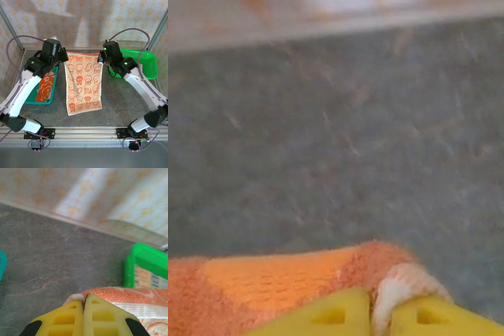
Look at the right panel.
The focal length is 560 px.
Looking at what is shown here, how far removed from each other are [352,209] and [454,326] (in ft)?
1.391

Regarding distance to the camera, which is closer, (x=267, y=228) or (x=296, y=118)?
(x=267, y=228)

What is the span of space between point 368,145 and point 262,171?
10.7 cm

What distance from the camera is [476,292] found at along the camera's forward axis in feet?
1.424

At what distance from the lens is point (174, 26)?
69.0cm

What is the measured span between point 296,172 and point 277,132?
5.3cm

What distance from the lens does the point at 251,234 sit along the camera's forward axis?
52.5cm

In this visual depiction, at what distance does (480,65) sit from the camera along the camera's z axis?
52.2cm

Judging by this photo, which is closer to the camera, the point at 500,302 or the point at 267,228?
the point at 500,302

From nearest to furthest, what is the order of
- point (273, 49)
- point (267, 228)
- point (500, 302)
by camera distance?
1. point (500, 302)
2. point (267, 228)
3. point (273, 49)

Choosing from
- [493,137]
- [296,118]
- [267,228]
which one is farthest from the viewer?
[296,118]

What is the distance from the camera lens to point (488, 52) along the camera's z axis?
52.5cm

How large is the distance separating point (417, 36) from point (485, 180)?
0.585 ft

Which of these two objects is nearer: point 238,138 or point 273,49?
point 238,138

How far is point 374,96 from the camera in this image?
0.548 meters

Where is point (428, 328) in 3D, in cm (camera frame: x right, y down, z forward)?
(1.3, 2.2, 7.8)

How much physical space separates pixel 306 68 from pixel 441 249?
0.248 metres

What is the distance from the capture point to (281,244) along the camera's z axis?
1.673 feet

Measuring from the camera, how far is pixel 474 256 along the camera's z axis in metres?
0.446

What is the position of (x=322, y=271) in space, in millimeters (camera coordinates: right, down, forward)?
(-2, 20, 111)

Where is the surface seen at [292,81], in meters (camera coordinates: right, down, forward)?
(-0.046, -0.092, 0.592)

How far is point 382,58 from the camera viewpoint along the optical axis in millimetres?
566

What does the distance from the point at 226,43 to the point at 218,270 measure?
56.3 cm
